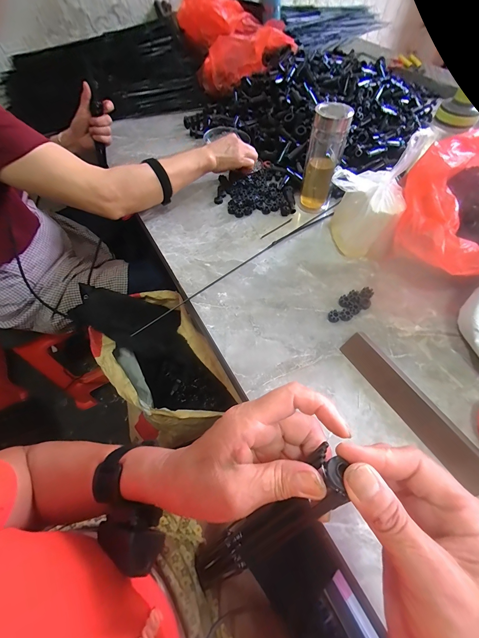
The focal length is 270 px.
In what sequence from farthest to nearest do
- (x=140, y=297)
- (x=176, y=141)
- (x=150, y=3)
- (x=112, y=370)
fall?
(x=150, y=3) > (x=176, y=141) > (x=140, y=297) > (x=112, y=370)

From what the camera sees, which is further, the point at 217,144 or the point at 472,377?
the point at 217,144

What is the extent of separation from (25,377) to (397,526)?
1.437m

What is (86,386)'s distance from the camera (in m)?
1.024

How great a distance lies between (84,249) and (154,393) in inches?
20.16

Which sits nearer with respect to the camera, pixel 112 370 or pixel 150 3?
pixel 112 370

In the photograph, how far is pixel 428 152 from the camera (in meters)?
0.420

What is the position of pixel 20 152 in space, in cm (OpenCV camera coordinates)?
(-34.5, -26.2, 42.7)

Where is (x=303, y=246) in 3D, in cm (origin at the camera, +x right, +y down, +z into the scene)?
(12.5, -14.2, 53.1)

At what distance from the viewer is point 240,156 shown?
0.584 metres

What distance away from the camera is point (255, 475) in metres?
0.180

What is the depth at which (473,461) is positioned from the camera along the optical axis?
31.3 cm

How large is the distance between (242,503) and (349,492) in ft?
0.214

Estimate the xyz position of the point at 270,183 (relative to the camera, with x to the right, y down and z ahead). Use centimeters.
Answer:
(7.2, -31.3, 62.6)

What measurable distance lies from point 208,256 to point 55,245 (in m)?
0.470

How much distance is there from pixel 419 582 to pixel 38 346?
0.990 m

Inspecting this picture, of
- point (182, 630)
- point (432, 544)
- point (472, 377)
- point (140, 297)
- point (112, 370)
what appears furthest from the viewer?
point (140, 297)

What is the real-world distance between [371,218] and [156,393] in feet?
2.008

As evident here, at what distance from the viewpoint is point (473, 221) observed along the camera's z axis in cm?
45.1

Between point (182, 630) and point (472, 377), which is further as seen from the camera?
point (472, 377)

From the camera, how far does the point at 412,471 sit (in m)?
0.165

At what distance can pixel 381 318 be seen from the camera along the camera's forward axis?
435 millimetres

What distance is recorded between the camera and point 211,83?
0.868m
